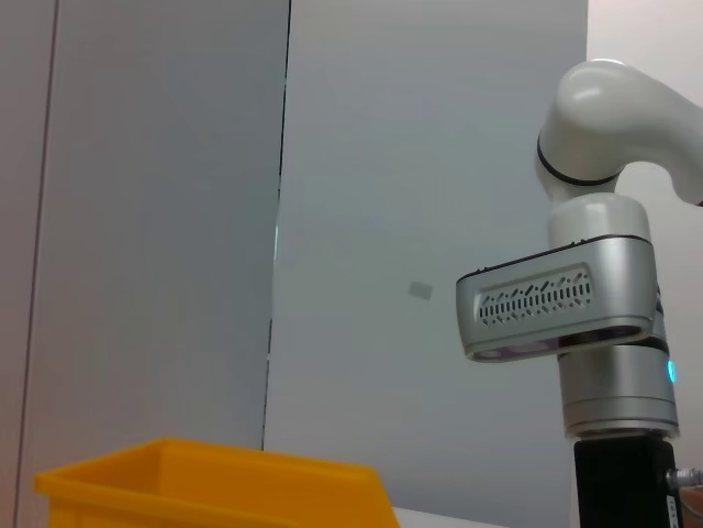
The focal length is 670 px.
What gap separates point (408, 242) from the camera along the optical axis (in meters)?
0.893

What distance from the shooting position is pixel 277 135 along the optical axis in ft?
2.995

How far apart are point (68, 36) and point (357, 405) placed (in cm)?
55.5

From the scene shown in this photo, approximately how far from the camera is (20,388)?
51.4cm

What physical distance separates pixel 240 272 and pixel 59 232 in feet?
0.971

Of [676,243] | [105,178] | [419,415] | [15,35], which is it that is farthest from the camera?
[676,243]

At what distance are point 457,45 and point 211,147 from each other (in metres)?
0.372

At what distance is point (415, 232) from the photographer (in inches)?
35.15

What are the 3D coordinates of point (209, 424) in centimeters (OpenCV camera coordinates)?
(-15.4, 17.9, 76.8)

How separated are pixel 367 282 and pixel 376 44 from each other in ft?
1.066

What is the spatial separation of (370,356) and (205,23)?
0.455 metres

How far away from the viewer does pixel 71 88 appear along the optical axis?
0.558m

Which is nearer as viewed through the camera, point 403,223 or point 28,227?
point 28,227

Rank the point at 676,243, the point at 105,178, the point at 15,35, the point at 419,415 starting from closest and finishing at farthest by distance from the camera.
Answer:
the point at 15,35, the point at 105,178, the point at 419,415, the point at 676,243

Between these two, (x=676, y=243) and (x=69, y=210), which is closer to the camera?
(x=69, y=210)

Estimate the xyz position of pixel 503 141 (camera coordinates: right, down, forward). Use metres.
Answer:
(0.210, -0.166, 0.885)

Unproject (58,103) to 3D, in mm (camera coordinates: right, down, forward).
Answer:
(-230, -132, 544)

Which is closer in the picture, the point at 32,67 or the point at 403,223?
the point at 32,67

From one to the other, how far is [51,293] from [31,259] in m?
0.034

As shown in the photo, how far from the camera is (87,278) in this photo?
1.894 feet

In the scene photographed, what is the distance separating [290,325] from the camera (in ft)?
2.976

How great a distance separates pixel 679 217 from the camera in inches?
79.34

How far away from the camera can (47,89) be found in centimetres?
53.4
